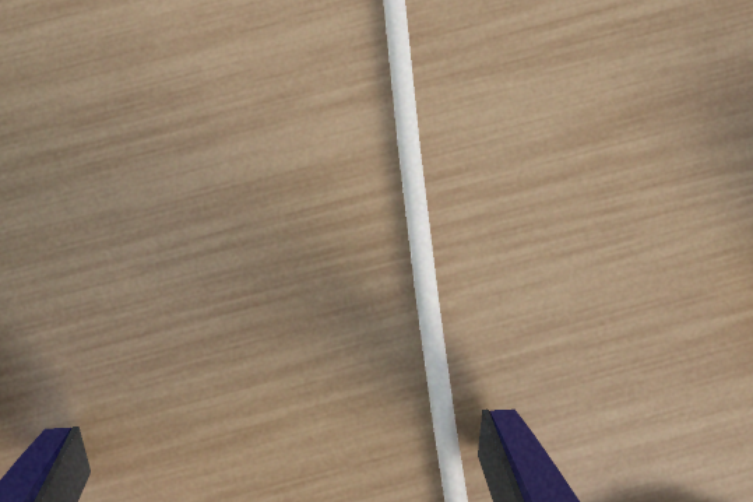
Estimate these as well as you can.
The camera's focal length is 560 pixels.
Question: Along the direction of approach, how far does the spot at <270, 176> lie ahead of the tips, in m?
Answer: 0.028

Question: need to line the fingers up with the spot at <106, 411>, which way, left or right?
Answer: left

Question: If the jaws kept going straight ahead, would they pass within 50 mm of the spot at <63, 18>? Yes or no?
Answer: No

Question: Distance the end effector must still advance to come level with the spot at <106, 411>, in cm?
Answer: 0.6

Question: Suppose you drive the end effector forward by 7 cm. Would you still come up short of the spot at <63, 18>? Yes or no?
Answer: No

